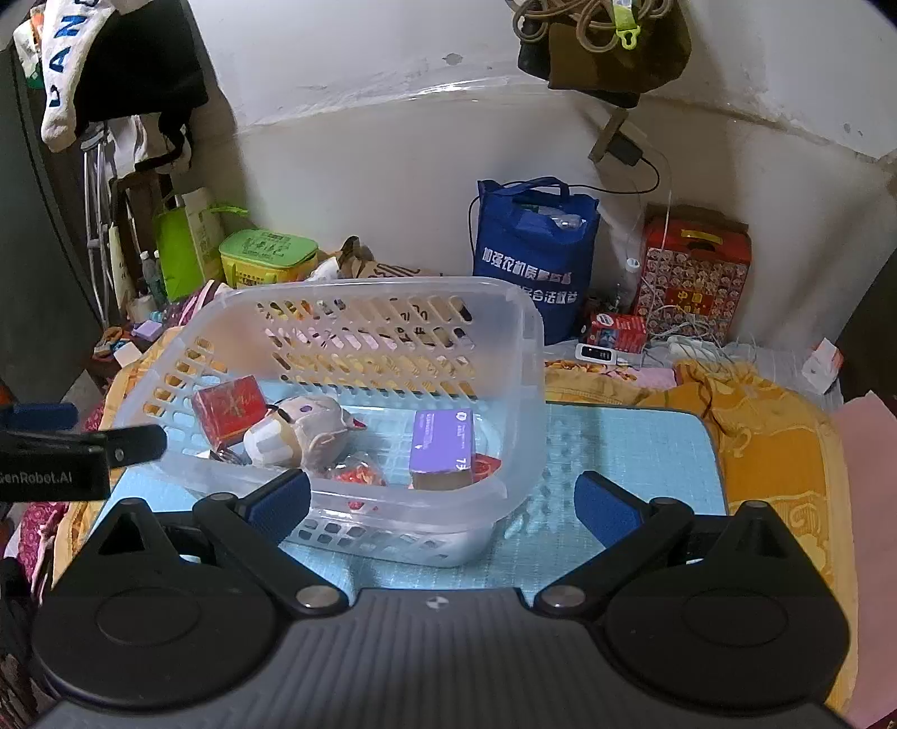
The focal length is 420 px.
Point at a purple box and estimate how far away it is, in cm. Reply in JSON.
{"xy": [442, 440], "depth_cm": 26.1}
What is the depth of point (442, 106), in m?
0.767
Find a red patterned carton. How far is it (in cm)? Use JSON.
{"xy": [696, 269], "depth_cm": 78.9}
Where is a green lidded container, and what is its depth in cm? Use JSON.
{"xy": [267, 261], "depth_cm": 98.9}
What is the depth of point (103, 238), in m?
1.112
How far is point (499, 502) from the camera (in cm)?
17.6
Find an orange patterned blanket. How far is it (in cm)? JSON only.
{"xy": [774, 426], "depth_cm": 53.8}
